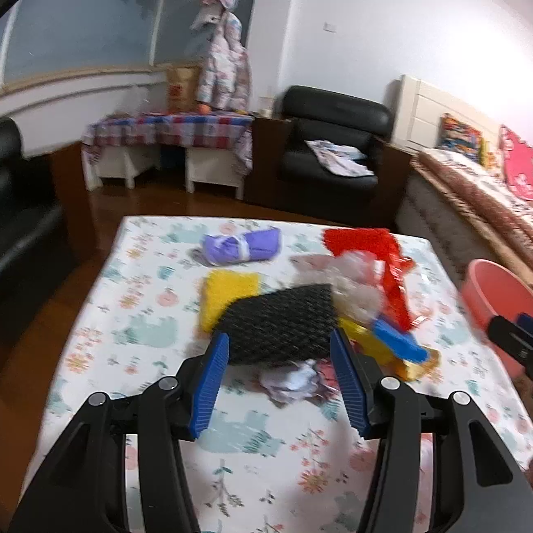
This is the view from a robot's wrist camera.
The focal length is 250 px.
What's the distance to the purple cloth @ (x=253, y=245) from the camera position?
Answer:
0.307 m.
How long is the purple cloth @ (x=253, y=245) in actual size?
Answer:
0.099 m.
How wide is the purple cloth @ (x=253, y=245) from the gripper's point of view?
Answer:
0.032 m.
